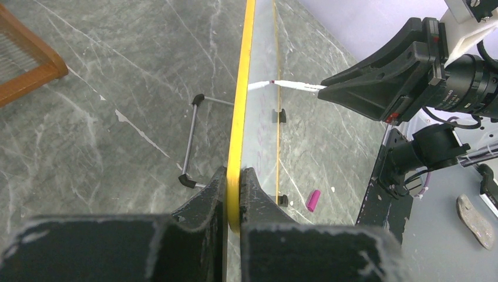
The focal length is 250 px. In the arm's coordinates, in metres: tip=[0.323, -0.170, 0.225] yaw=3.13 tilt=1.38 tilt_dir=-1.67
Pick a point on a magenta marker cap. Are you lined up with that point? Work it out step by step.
Magenta marker cap: at (315, 195)
Going straight down, the gripper lands at: (237, 172)
Error right in the image: about 0.248 m
Error up in the image: about 0.073 m (as if seen from straight overhead; perspective puts the point's pixel below the landing spot)
Image right, in the arm's axes = (cos(yaw), sin(yaw)) = (cos(3.13), sin(3.13)) = (-1.000, 0.012)
Image up, in the arm's axes = (-sin(yaw), cos(yaw)) = (-0.012, -1.000)
Move = error right * image right + error up * image up = 0.248 * (-1.000, 0.012) + 0.073 * (-0.012, -1.000) = (-0.249, -0.070) m
Goal = tip + move = (0.323, -0.170) + (-0.249, -0.070) = (0.074, -0.240) m
Distance to move = sqrt((-0.249)^2 + (-0.070)^2) = 0.259 m
Lined up (within 0.02 m)? 0.259 >= 0.02, so no
